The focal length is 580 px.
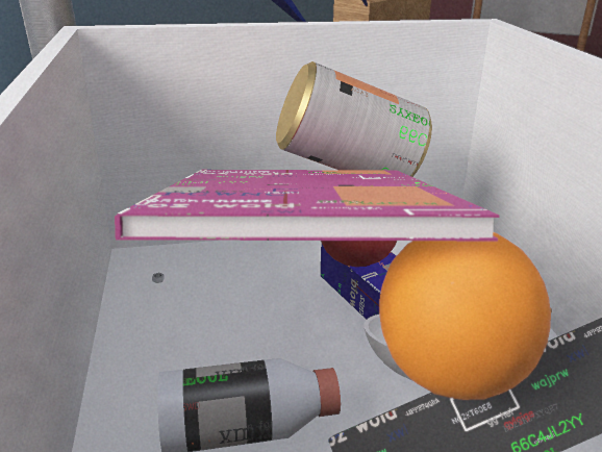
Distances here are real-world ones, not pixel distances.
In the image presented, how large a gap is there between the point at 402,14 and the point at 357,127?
1.262 metres

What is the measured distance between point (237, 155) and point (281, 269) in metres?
0.118

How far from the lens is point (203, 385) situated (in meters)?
0.364

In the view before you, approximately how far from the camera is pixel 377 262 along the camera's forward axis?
50.7 centimetres

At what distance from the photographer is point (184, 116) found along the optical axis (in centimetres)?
54.0

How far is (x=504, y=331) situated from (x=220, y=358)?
0.896 feet

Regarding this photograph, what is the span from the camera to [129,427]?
0.398 metres

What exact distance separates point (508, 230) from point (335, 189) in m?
0.291

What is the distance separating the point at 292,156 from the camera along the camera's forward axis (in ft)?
1.900

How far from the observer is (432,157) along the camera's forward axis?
23.95 inches

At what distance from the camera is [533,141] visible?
49.3 centimetres

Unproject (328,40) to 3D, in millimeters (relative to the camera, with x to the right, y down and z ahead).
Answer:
(25, -170, 528)

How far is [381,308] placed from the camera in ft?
0.891

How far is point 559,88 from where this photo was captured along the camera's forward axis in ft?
1.481

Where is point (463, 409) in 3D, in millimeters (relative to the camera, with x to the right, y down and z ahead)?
(77, 86, 277)

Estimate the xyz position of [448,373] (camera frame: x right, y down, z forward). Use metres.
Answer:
(0.060, 0.060, 0.240)
